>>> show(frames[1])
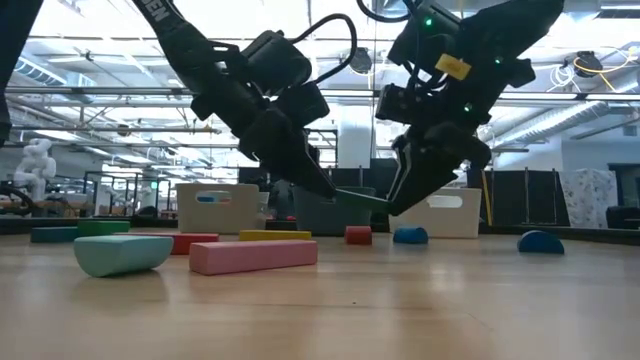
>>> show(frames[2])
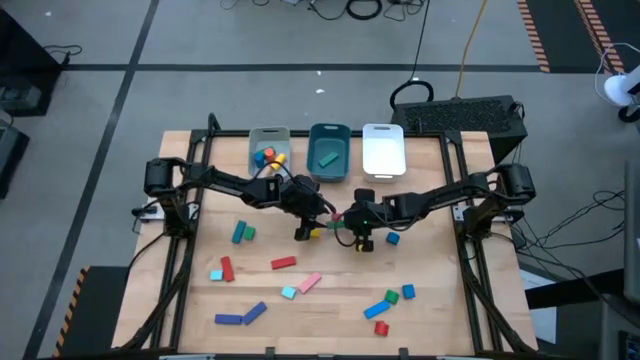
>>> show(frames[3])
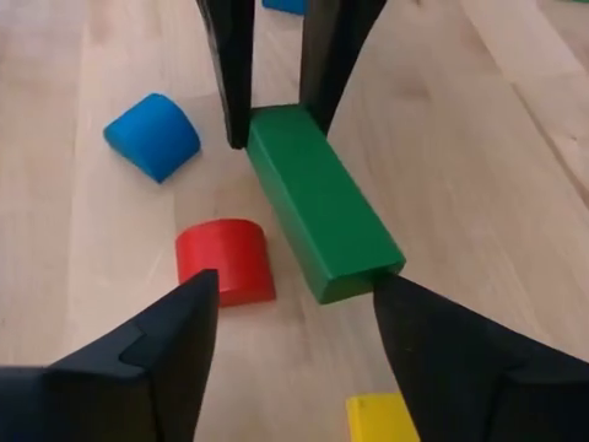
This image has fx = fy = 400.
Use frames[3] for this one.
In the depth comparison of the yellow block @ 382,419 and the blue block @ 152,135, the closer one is the yellow block.
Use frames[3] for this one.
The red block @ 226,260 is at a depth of fifteen centimetres.
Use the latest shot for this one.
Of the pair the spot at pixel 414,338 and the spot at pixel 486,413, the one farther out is the spot at pixel 414,338.
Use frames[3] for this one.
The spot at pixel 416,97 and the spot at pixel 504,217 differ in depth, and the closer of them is the spot at pixel 504,217.
